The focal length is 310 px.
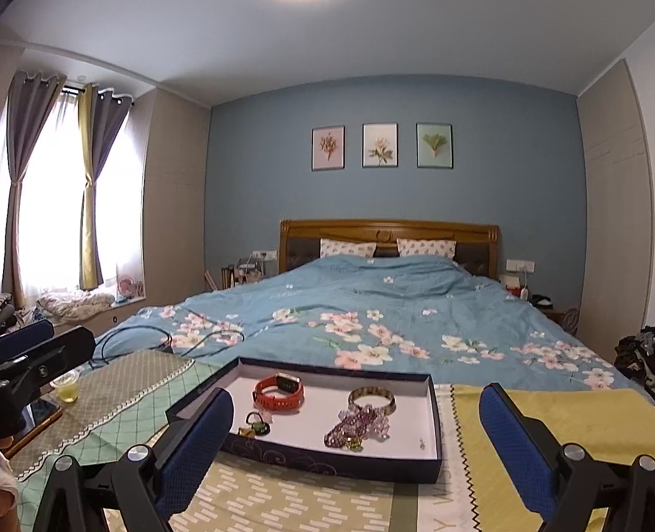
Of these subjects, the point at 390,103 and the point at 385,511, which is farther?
the point at 390,103

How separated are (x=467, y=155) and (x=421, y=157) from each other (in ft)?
1.264

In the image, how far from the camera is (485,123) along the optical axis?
2.118m

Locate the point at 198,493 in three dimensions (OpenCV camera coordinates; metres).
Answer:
(-0.124, 0.198, 0.201)

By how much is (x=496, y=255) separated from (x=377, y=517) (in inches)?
91.63

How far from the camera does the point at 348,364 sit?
2.076 ft

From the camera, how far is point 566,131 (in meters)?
1.868

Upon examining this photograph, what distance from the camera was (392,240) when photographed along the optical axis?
2.335 m

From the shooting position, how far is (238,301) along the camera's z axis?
1.366 m

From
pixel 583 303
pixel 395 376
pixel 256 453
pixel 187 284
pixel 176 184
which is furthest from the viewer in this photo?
pixel 187 284

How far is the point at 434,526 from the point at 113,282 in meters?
2.964

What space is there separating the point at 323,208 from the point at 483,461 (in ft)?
8.133

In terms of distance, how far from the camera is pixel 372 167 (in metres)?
2.449

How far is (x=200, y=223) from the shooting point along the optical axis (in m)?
2.962

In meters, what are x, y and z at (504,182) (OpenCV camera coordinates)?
(1.406, -0.722, 2.118)

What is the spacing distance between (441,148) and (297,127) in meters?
1.286

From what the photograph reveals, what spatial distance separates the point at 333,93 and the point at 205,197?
1645 millimetres

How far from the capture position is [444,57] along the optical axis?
189.6cm

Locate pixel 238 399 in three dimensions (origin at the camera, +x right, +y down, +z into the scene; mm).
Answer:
(-125, 178, 376)

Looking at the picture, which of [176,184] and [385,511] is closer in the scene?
[385,511]

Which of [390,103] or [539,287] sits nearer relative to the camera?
[539,287]

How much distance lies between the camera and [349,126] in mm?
2478

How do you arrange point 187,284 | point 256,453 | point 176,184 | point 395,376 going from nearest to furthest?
1. point 256,453
2. point 395,376
3. point 176,184
4. point 187,284
